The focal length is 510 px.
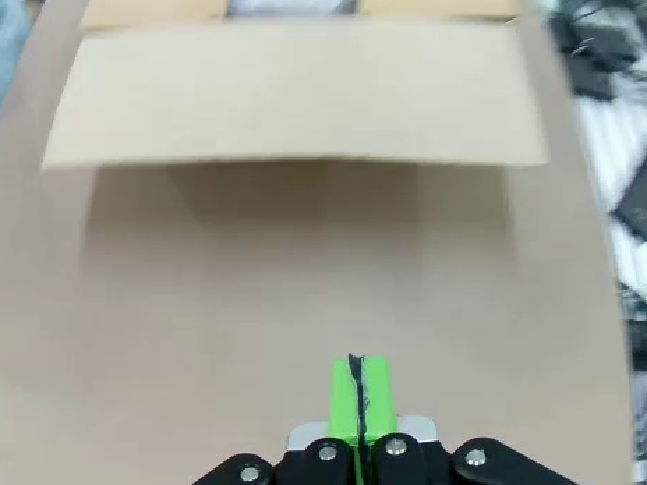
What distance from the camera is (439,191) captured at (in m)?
0.401

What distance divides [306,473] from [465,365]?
272mm

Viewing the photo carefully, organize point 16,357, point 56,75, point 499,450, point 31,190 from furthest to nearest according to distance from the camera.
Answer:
point 56,75, point 31,190, point 16,357, point 499,450

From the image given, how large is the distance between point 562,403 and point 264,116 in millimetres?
294

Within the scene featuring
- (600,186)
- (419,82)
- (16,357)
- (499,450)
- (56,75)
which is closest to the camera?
(499,450)

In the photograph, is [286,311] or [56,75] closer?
[286,311]

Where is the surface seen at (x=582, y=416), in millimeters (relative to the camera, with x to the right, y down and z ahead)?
(194, 130, 329)

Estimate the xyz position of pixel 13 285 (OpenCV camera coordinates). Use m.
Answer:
(-0.271, 0.037, 0.383)

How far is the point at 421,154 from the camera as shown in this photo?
29.6 centimetres

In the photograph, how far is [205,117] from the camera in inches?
12.39

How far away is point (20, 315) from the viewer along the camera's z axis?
0.373 metres

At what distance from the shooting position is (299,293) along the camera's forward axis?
374 millimetres

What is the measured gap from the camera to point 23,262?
391mm

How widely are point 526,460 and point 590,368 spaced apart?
11.77 inches

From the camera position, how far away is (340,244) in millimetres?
387

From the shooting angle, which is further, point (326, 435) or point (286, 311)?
point (286, 311)

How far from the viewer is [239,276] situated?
0.381 meters

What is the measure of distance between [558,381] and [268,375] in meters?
0.215

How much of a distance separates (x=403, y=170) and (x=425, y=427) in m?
0.312

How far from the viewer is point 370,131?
0.304 metres

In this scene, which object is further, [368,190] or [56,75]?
[56,75]

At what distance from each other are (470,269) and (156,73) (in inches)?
10.80

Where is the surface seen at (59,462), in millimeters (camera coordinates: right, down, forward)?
(-206, 170, 330)
